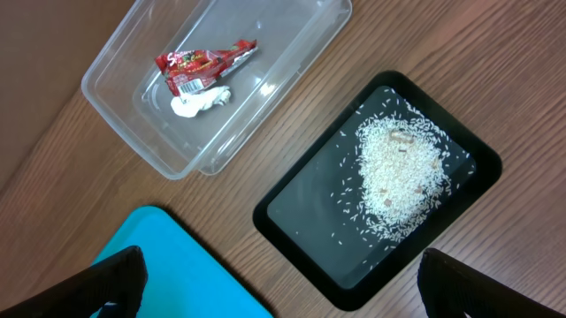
distance from camera to the spot at [334, 220] (inches) = 16.0
the spot at [340, 288] z-depth (inches) = 16.1
the spot at [536, 106] distance from viewpoint (inches) = 14.0
the spot at [225, 140] camera distance (inches) = 16.5
camera depth of the spot at [351, 291] (inches) = 15.9
